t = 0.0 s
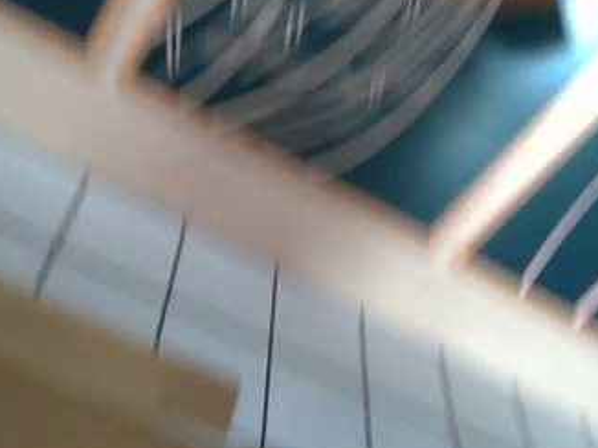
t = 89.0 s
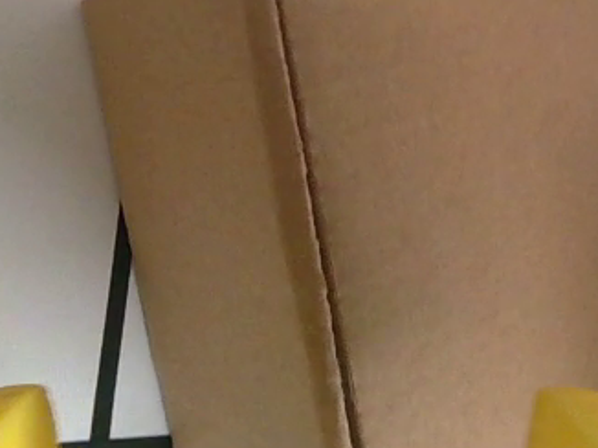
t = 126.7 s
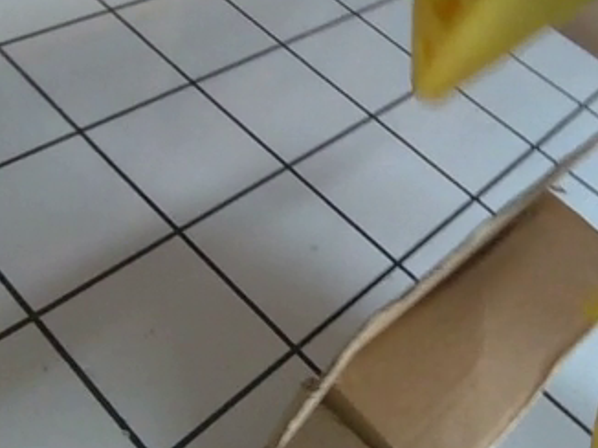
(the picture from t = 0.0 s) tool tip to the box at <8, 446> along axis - 24.4 cm
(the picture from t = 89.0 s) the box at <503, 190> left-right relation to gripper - right
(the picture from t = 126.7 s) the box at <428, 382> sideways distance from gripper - right: 4.5 cm
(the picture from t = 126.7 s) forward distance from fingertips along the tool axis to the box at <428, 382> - 10.3 cm
